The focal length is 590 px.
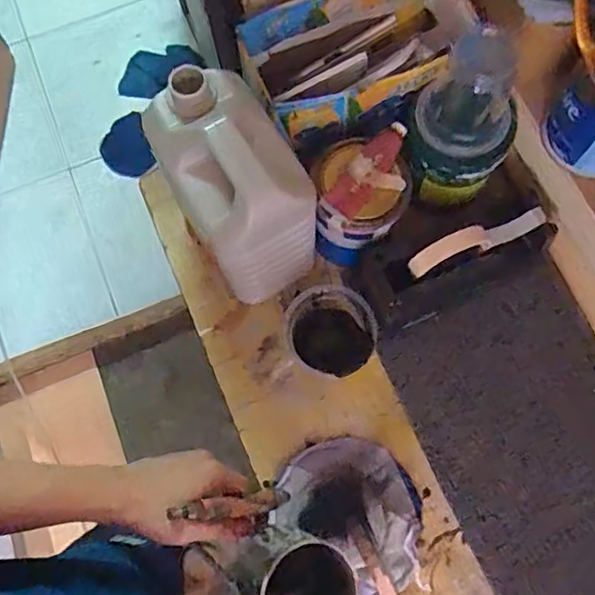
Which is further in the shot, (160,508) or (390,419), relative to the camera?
(390,419)

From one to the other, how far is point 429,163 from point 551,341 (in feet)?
0.787

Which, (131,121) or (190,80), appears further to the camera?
(131,121)

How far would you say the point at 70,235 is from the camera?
1.471 meters

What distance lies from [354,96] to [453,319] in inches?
10.53

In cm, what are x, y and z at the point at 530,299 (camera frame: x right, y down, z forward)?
(25.8, 0.2, 65.8)

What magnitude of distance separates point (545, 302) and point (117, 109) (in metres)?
1.230

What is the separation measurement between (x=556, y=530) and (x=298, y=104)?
0.507 m

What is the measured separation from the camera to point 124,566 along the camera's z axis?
0.603 metres

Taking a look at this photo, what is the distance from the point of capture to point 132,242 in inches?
57.04

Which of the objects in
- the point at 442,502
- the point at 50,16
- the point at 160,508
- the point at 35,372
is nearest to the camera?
the point at 160,508

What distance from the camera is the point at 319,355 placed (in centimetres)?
66.5

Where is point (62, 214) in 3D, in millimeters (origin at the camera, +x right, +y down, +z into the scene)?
(-580, -205, 1464)

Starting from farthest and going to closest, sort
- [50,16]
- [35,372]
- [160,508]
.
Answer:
[50,16], [35,372], [160,508]

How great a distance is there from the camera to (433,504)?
2.102 feet

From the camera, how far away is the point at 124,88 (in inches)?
60.44

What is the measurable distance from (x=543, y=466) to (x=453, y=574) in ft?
0.481

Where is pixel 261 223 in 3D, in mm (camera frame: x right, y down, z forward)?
(-30, -62, 495)

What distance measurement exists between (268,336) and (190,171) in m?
0.223

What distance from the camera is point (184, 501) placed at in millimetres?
504

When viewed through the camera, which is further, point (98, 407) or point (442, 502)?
point (98, 407)

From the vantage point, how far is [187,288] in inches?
28.75

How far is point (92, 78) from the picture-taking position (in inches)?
60.44
